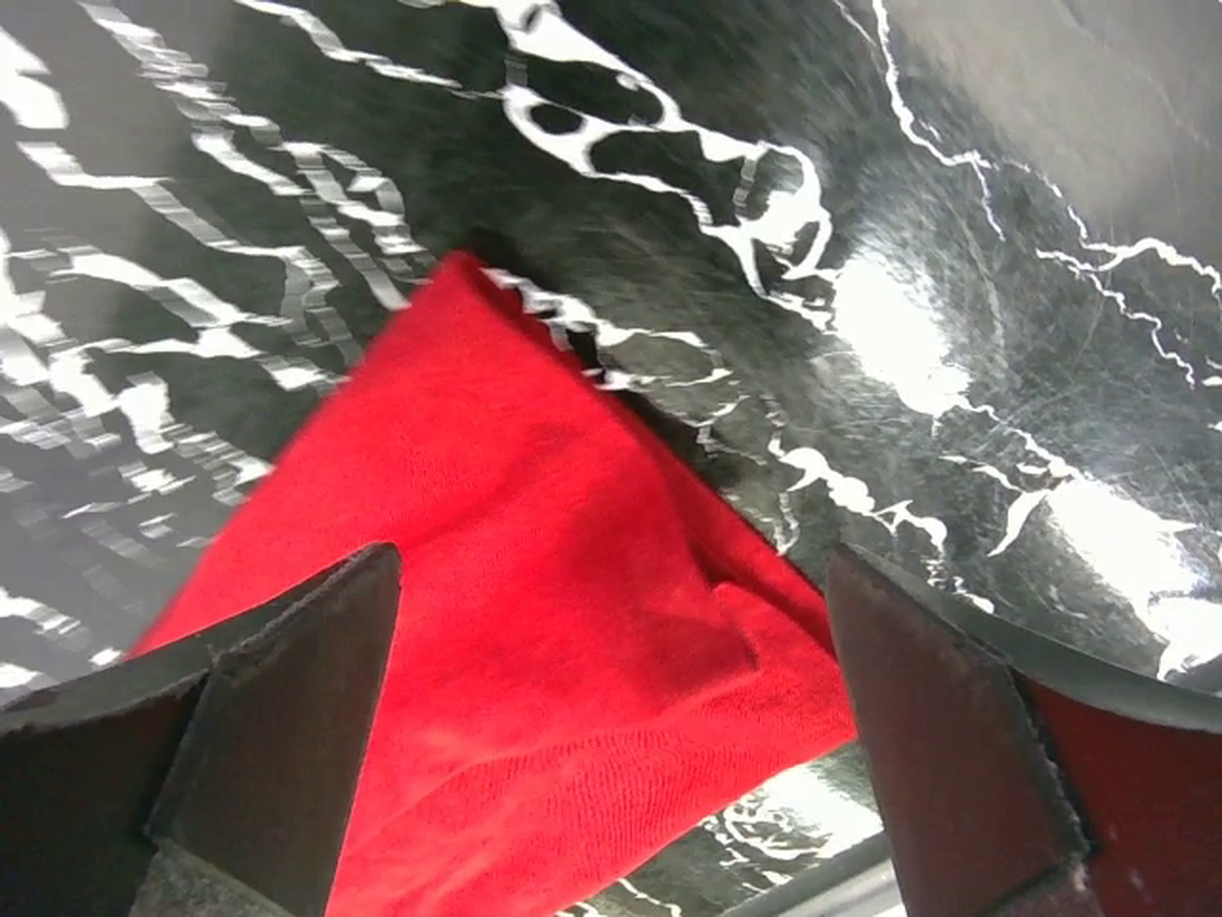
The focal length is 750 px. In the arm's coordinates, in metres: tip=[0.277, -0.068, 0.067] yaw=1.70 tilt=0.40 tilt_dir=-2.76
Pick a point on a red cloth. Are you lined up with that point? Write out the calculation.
Red cloth: pixel (613, 663)
Where the gripper would land: (633, 446)
Gap right in the picture ≈ -0.005 m
Gap up in the picture ≈ -0.069 m
Picture right, in the arm's axes = (cos(yaw), sin(yaw)) = (cos(1.70), sin(1.70)) = (-0.129, 0.992)
Picture up, in the arm's axes = (-sin(yaw), cos(yaw)) = (-0.992, -0.129)
Move = gap right × picture right + gap up × picture up = -0.005 × (-0.129, 0.992) + (-0.069) × (-0.992, -0.129) = (0.069, 0.004) m
Goal = tip + move = (0.277, -0.068) + (0.069, 0.004) = (0.346, -0.064) m
Distance to move = √(0.069² + 0.004²) = 0.069 m
Lined up (within 0.02 m)? 0.069 ≥ 0.02, so no
